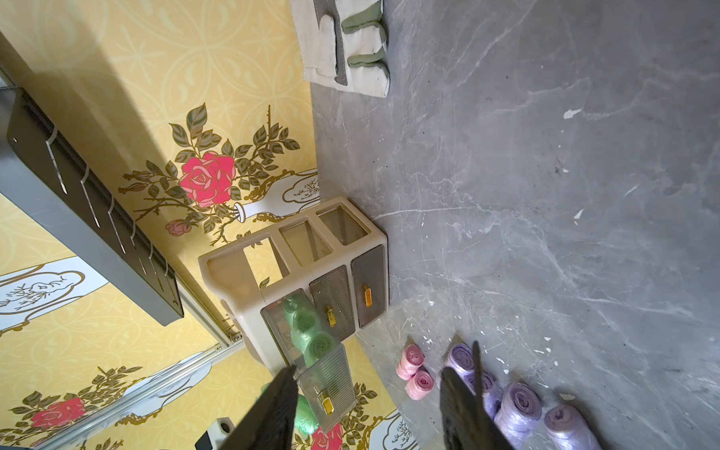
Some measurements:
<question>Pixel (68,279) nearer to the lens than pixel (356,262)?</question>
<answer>no</answer>
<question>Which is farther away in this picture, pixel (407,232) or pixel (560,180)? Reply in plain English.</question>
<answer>Pixel (407,232), by depth.</answer>
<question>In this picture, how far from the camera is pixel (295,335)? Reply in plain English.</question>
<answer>Looks like 36.5 centimeters.</answer>
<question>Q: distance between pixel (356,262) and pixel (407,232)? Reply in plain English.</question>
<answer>Best guess: 9.7 centimeters.</answer>
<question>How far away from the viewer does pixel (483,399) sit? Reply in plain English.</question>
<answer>Somewhere near 31.9 centimeters.</answer>
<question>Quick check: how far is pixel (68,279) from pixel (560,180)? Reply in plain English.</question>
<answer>It's about 81.9 centimeters.</answer>
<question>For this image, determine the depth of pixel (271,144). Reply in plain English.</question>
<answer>Maybe 59.4 centimeters.</answer>
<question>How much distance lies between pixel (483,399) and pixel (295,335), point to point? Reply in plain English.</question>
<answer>Looks like 24.7 centimeters.</answer>
